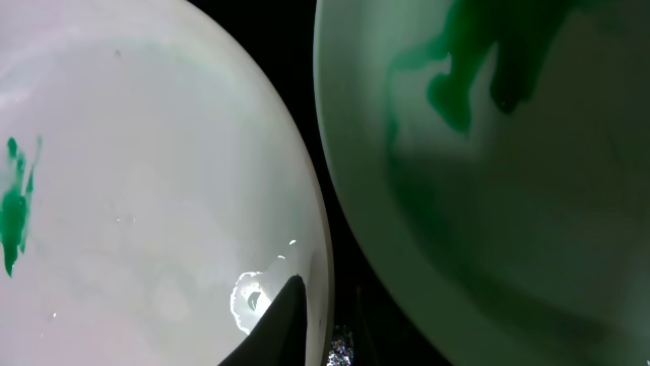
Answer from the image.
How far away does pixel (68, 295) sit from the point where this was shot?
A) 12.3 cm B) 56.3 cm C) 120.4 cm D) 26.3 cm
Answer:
A
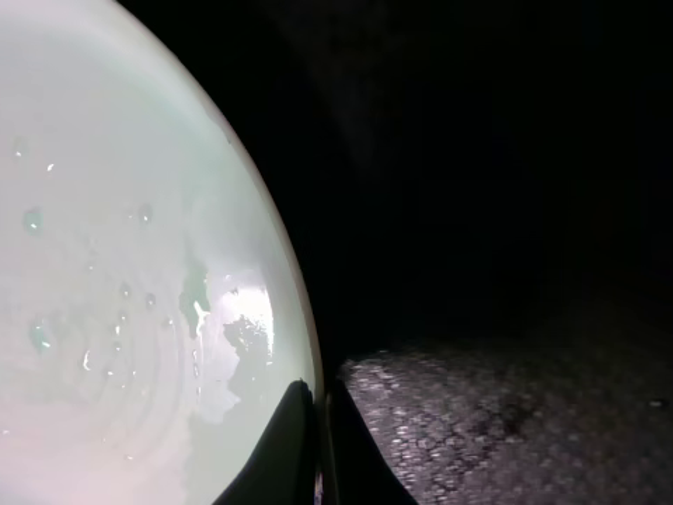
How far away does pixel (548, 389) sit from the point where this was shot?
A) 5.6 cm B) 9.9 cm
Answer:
B
